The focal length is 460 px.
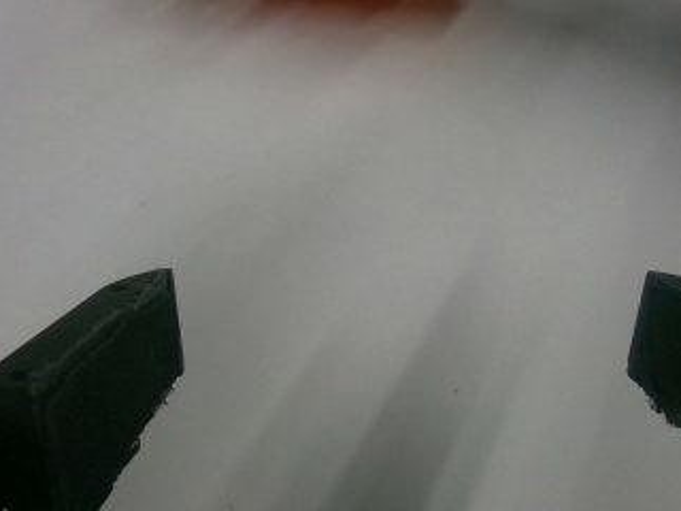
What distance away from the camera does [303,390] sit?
14.3 cm

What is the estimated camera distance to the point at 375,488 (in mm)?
131

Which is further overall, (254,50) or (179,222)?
(254,50)

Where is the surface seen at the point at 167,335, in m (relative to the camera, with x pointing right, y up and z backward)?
(-0.031, -0.014, -0.083)

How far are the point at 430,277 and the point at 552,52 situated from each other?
15.2 cm

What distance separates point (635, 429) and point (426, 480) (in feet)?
0.24

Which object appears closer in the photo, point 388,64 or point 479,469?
point 479,469

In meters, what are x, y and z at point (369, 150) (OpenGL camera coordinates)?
(0.012, 0.043, -0.191)

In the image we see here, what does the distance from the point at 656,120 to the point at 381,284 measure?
0.17 m

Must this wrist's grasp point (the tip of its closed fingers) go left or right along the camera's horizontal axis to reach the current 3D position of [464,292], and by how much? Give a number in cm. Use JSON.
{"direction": "right", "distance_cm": 2.9}

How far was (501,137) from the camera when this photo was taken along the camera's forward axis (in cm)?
20.0

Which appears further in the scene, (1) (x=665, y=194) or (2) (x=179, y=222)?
(1) (x=665, y=194)

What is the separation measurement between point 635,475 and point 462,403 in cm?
5.7

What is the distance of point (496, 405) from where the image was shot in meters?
0.14

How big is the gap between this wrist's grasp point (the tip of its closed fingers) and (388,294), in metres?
0.05

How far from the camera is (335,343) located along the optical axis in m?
0.15

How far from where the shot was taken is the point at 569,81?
222 mm

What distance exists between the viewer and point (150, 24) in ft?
0.71

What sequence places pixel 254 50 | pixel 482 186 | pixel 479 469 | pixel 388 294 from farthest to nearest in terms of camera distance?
pixel 254 50, pixel 482 186, pixel 388 294, pixel 479 469

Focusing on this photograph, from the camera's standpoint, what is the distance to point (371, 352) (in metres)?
0.15

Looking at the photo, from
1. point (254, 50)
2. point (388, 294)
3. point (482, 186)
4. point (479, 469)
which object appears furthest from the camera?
point (254, 50)

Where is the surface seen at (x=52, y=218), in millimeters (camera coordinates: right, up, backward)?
(-100, 13, -165)

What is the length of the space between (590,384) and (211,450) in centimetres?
12.2

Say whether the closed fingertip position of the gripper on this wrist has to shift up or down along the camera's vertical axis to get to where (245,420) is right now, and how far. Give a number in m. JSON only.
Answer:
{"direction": "down", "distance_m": 0.041}

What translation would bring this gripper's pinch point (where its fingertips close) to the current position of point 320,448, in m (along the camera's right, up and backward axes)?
(-0.021, -0.049, -0.022)

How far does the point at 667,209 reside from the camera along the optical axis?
7.41 inches
